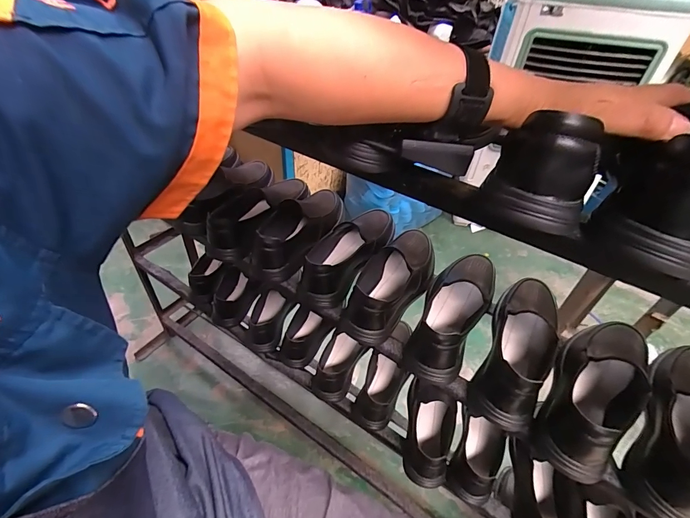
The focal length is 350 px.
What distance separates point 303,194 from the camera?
0.800 m

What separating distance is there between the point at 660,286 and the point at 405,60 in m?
0.268

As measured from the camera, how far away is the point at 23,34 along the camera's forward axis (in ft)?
0.477

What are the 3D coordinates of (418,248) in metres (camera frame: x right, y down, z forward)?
(0.145, -0.020, 0.699)

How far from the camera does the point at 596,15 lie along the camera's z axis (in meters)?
1.208

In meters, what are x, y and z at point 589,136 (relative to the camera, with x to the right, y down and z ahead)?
(0.178, -0.089, 0.256)

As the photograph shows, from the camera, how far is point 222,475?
0.375 m

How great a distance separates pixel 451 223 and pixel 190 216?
59.03 inches

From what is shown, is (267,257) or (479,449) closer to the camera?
(267,257)

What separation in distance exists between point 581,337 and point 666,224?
36.9cm

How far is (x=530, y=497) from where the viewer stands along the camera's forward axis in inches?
25.17

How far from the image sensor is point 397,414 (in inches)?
42.64

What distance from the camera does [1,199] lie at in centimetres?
15.0

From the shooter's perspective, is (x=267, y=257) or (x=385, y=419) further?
(x=385, y=419)

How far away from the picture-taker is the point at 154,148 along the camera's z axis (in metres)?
0.194

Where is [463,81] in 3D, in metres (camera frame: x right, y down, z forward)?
(0.093, -0.139, 0.276)

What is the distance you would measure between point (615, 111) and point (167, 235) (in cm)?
115.5

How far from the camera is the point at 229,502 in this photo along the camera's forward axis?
0.359 meters

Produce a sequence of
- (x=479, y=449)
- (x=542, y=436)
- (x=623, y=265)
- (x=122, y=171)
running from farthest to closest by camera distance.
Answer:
1. (x=479, y=449)
2. (x=542, y=436)
3. (x=623, y=265)
4. (x=122, y=171)

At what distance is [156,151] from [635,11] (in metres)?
1.641

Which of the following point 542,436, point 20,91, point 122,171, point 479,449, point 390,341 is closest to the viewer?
point 20,91

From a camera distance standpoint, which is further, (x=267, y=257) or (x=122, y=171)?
(x=267, y=257)

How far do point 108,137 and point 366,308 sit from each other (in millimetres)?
404
